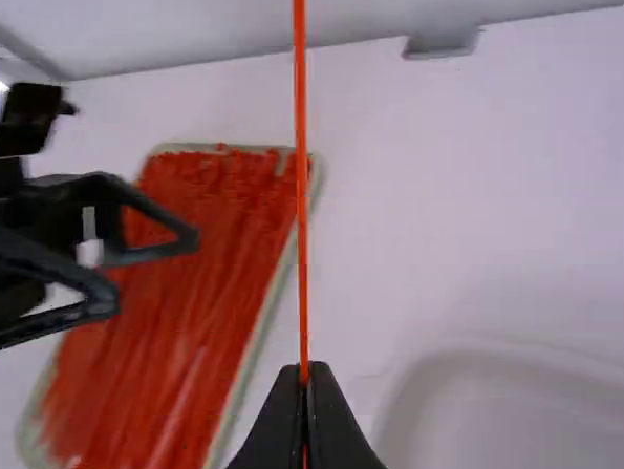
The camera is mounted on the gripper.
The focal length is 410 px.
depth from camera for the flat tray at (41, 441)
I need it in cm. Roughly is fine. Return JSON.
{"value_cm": 42}
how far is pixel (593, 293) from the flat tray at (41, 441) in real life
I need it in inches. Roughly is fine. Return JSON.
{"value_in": 20}
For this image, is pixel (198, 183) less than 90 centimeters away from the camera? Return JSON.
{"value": true}
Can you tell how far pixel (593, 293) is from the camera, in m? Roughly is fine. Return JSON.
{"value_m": 0.24}
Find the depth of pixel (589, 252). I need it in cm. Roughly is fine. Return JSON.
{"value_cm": 25}
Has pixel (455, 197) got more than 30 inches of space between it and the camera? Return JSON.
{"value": false}
